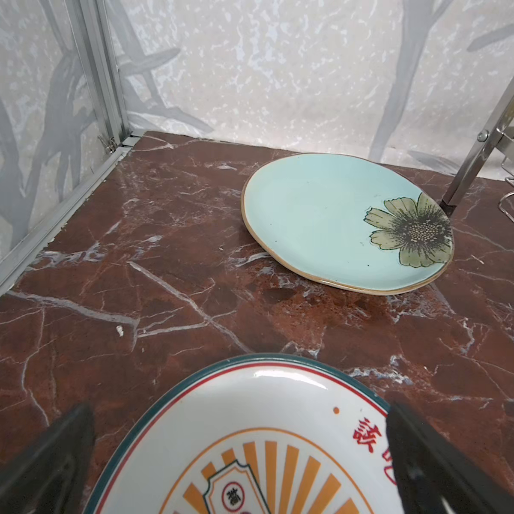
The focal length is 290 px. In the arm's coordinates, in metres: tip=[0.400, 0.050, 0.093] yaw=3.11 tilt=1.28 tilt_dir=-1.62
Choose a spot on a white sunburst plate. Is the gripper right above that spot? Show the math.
White sunburst plate: pixel (264, 436)
Spot straight below the gripper: (234, 481)
Gap right in the image ≈ 0.016 m
Gap up in the image ≈ 0.019 m
Image right, in the arm's axes = (cos(yaw), sin(yaw)) = (cos(3.11), sin(3.11)) = (-1.000, 0.032)
Image up, in the arm's axes = (-sin(yaw), cos(yaw)) = (-0.032, -1.000)
Move = gap right × image right + gap up × image up = 0.016 × (-1.000, 0.032) + 0.019 × (-0.032, -1.000) = (-0.017, -0.018) m
Target = tip + move = (0.400, 0.050) + (-0.017, -0.018) = (0.383, 0.032) m
Length of the move = √((-0.017)² + (-0.018)²) = 0.025 m
Lined up (within 0.02 m)? 0.025 ≥ 0.02, so no
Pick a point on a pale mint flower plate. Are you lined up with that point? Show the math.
Pale mint flower plate: pixel (341, 218)
Spot straight below the gripper: (234, 481)
Gap right in the image ≈ 0.106 m
Gap up in the image ≈ 0.203 m
Image right, in the arm's axes = (cos(yaw), sin(yaw)) = (cos(3.11), sin(3.11)) = (-1.000, 0.032)
Image up, in the arm's axes = (-sin(yaw), cos(yaw)) = (-0.032, -1.000)
Move = gap right × image right + gap up × image up = 0.106 × (-1.000, 0.032) + 0.203 × (-0.032, -1.000) = (-0.112, -0.200) m
Target = tip + move = (0.400, 0.050) + (-0.112, -0.200) = (0.288, -0.150) m
Length of the move = √((-0.112)² + (-0.200)²) = 0.229 m
Lined up (within 0.02 m)? 0.229 ≥ 0.02, so no
